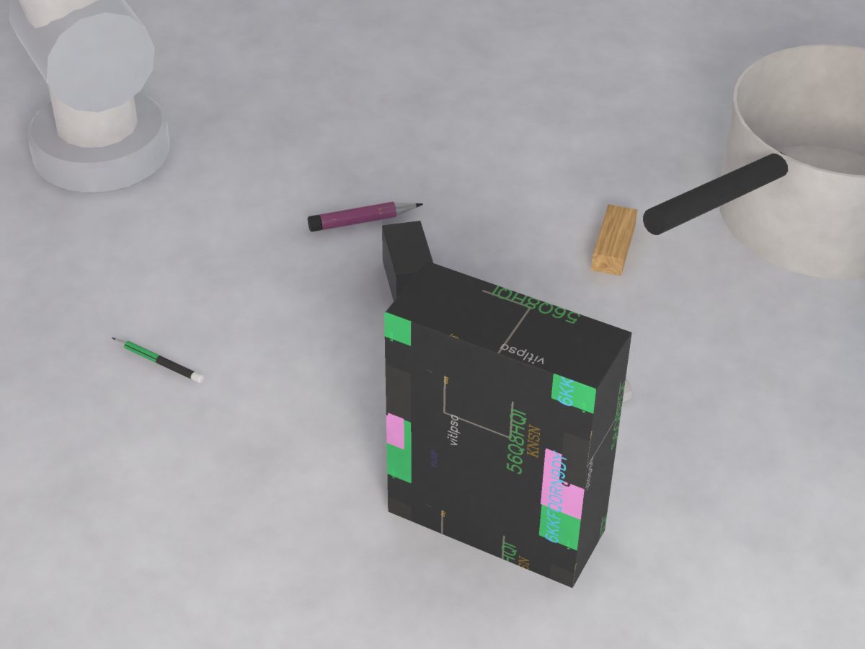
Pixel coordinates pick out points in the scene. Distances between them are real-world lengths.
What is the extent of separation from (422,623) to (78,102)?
0.582m

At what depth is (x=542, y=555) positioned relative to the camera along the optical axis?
107.3 cm

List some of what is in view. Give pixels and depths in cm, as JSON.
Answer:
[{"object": "block", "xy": [614, 240], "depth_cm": 133.1}, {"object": "box", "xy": [404, 253], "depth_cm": 128.1}]

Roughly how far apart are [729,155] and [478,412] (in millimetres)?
461

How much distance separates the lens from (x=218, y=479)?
1152mm

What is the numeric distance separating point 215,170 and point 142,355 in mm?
257

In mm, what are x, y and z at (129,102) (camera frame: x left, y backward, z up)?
(281, -1397, 206)

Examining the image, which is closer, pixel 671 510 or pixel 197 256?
pixel 671 510

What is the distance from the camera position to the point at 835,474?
1.161 metres

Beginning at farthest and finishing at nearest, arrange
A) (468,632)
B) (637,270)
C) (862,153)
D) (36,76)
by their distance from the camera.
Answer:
1. (36,76)
2. (862,153)
3. (637,270)
4. (468,632)

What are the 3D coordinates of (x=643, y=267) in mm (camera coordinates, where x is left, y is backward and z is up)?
(-187, -1335, 50)

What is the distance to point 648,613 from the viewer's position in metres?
1.066

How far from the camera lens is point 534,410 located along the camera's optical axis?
0.979 metres

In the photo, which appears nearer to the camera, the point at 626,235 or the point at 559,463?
the point at 559,463

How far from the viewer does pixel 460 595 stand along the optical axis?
1076 mm

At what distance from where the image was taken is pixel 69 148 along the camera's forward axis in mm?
1397

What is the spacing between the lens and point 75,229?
1.367 m

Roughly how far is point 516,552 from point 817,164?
1.861 ft
